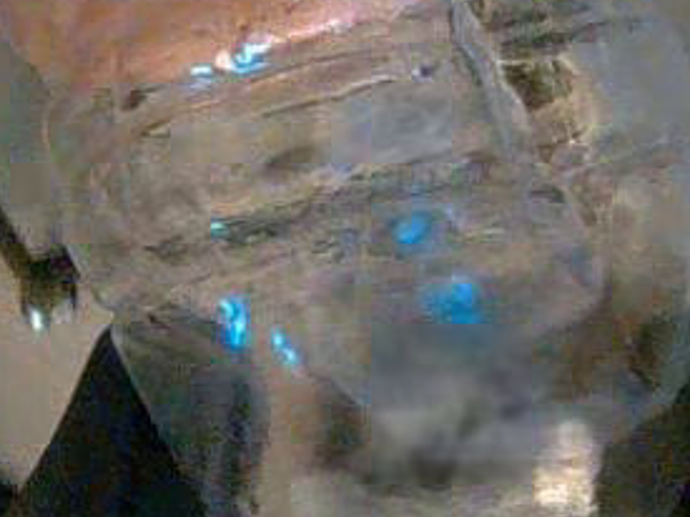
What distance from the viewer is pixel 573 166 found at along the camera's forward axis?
0.073m

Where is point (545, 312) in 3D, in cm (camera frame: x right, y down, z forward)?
(1.4, 0.4, 7.0)

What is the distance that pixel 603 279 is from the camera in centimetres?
7.1

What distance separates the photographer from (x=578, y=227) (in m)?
0.071

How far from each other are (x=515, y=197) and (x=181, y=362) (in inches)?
1.04

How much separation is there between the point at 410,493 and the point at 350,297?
14mm

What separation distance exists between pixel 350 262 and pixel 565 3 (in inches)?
1.08

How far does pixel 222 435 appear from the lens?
72 millimetres

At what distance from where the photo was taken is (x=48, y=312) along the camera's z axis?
0.685 metres

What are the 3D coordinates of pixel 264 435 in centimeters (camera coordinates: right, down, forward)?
(-0.6, 1.2, 7.1)

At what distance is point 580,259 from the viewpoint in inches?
2.80

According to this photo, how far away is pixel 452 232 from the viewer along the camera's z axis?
70mm

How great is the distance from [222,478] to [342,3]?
0.113 ft

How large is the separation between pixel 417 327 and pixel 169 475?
0.021 meters

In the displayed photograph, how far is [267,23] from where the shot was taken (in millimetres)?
71

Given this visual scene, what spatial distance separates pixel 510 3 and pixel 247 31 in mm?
20

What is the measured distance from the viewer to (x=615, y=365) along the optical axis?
7.0cm

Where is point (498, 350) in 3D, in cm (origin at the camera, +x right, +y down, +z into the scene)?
(1.0, 0.6, 6.9)
